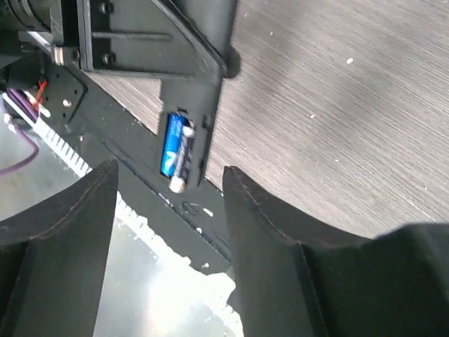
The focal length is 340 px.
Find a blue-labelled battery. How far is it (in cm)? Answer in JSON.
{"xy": [177, 121], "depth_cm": 21.0}
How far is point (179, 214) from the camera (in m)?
0.42
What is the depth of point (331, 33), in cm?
31.9
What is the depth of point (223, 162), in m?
0.39
